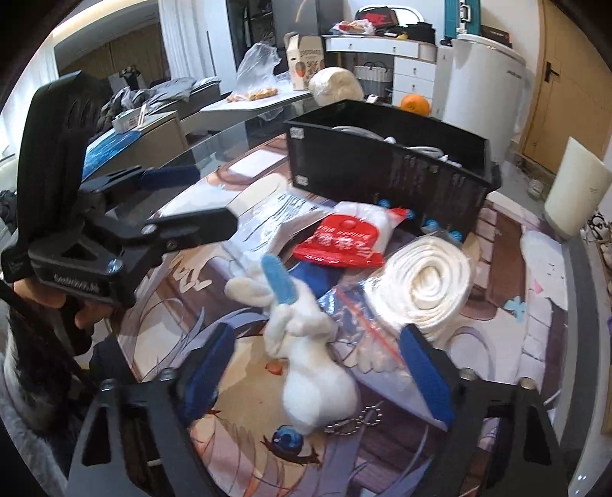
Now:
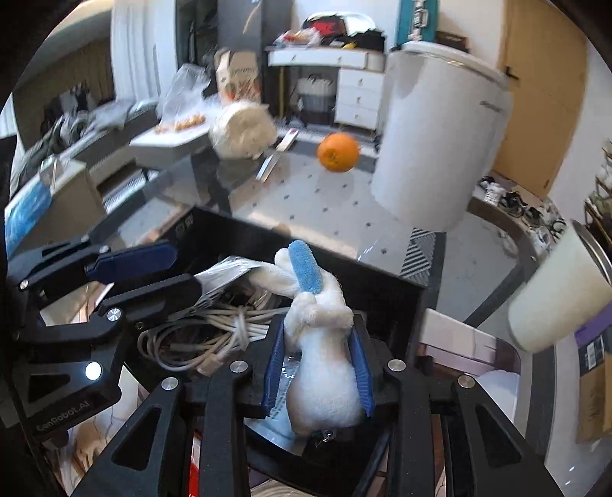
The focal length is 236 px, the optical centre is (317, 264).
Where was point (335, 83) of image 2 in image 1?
[391, 70]
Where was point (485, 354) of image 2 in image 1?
[531, 221]
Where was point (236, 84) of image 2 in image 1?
[305, 63]
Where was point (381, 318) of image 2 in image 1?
[464, 164]
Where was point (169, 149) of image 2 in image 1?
[247, 112]
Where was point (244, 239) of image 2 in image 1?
[382, 117]
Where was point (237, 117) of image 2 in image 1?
[336, 76]
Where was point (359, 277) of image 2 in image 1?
[451, 133]
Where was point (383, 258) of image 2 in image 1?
hidden
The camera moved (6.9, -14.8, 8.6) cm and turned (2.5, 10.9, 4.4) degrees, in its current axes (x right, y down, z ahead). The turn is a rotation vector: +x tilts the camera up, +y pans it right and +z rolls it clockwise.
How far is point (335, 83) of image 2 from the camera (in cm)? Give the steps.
Match in image 1: (391, 70)
Lens distortion: too large to triangulate
Depth by eye ~ 147.1 cm
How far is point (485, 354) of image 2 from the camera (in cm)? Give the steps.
Match in image 1: (531, 221)
Lens distortion: too large to triangulate
Depth by eye ~ 16.6 cm
